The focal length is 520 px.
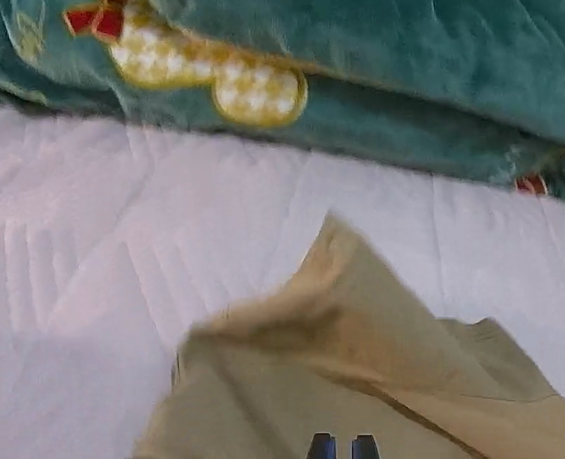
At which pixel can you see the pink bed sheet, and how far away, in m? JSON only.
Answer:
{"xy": [81, 230], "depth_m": 0.396}

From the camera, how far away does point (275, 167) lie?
0.516m

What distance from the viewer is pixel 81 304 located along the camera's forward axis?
0.329 meters

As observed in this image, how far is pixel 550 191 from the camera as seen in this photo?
568mm

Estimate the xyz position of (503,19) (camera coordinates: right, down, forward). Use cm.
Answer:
(22.1, -23.0, 48.7)

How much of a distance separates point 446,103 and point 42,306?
40.2cm

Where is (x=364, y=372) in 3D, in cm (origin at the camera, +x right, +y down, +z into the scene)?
(4.2, 7.4, 26.4)

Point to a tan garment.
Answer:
(360,341)

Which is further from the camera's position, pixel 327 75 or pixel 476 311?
pixel 327 75

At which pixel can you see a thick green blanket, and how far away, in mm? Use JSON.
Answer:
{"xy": [360, 14], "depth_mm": 456}

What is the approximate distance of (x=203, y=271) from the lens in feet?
1.213

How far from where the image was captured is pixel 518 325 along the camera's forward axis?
36.5 centimetres

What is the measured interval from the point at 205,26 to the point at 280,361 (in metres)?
0.345

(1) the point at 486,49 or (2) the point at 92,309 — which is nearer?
(2) the point at 92,309

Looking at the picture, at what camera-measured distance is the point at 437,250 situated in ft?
1.430

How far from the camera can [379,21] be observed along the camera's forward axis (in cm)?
45.8

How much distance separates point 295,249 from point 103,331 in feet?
0.533

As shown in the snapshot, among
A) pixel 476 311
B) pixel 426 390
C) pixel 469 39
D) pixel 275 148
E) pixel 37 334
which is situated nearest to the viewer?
pixel 426 390

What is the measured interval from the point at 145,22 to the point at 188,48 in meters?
0.056

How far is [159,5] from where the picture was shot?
0.477 m
